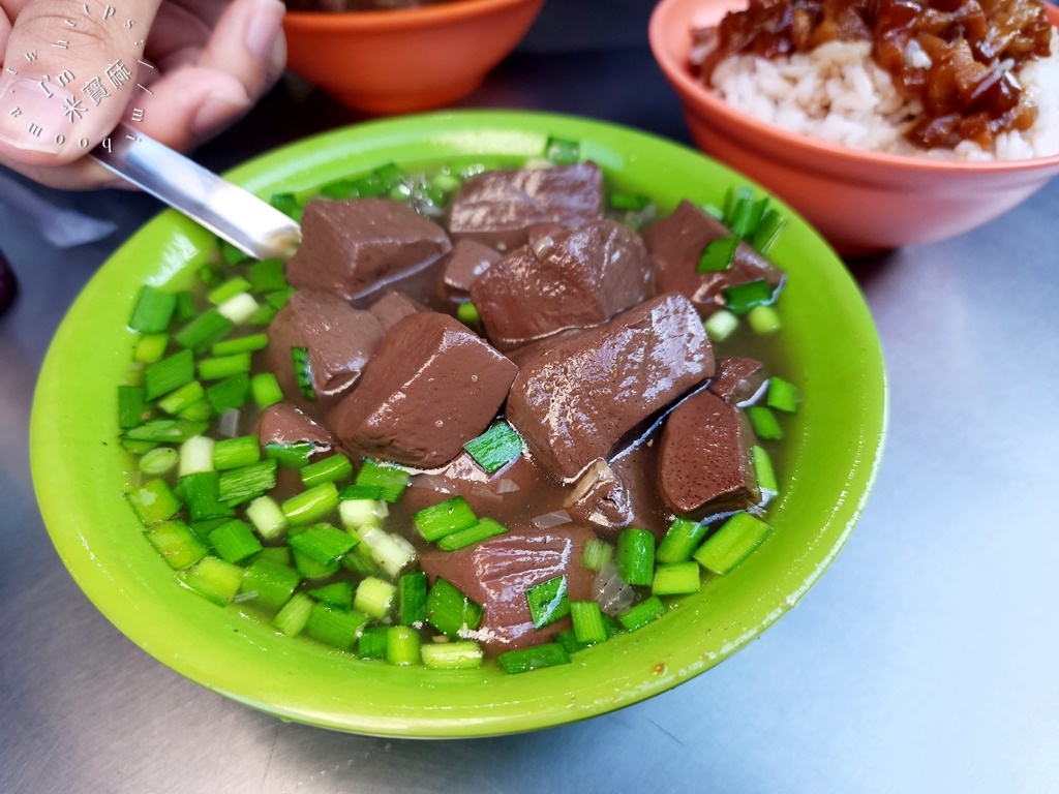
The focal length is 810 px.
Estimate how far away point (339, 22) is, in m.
0.221
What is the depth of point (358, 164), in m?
0.230
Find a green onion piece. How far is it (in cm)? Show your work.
Pixel: (732, 543)
Edges: (702, 566), (762, 521)
Size in pixels = sqrt((762 - 702)^2 + (566 - 521)^2) = 75 px
Actual size ≈ 1.4 cm
Distance from the camera = focal length * actual size / size in pixels = 810 * 1.4 / 75 = 15.1 cm
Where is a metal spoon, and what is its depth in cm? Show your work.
Pixel: (201, 193)
Edges: (100, 145), (296, 247)
Size in pixels = sqrt((296 - 100)^2 + (247 - 145)^2) = 221 px
Actual size ≈ 5.4 cm
Distance from the camera = focal length * actual size / size in pixels = 810 * 5.4 / 221 = 19.8 cm
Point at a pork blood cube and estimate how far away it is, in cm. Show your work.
Pixel: (607, 382)
Edges: (522, 436), (700, 322)
Size in pixels = sqrt((700 - 522)^2 + (436 - 322)^2) = 211 px
Actual size ≈ 4.3 cm
Distance from the camera = focal length * actual size / size in pixels = 810 * 4.3 / 211 = 16.5 cm
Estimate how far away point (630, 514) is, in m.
0.159
